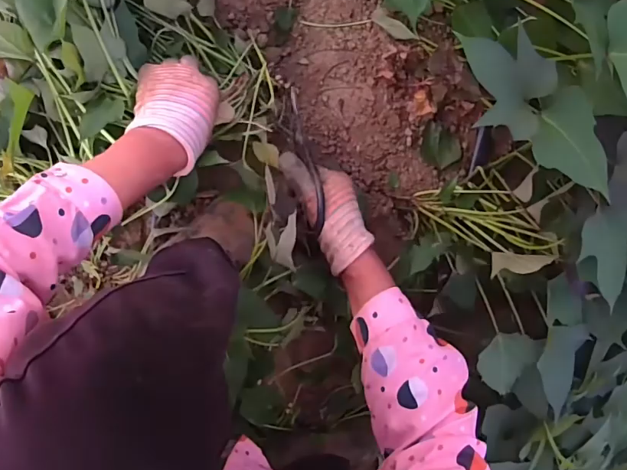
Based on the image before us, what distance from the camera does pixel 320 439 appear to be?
63.7 cm

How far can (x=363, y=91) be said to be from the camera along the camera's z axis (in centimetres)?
55.6

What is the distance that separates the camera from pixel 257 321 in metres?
0.496

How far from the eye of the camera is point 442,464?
373 mm

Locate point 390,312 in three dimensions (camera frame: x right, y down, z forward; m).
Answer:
(0.079, 0.075, 0.464)

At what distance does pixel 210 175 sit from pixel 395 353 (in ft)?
0.994

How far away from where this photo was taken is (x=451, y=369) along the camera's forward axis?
0.444 meters

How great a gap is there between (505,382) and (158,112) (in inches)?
17.61

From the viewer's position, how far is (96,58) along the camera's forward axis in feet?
1.387

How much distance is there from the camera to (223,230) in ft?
1.792

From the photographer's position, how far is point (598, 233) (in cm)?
33.6

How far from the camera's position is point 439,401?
0.422m

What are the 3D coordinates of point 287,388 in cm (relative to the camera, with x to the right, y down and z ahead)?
(-2.7, 20.1, 60.2)

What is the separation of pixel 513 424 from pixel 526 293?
17.5 centimetres

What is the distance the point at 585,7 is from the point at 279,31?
369 mm

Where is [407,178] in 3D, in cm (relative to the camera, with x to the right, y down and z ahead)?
(11.9, -6.8, 57.5)
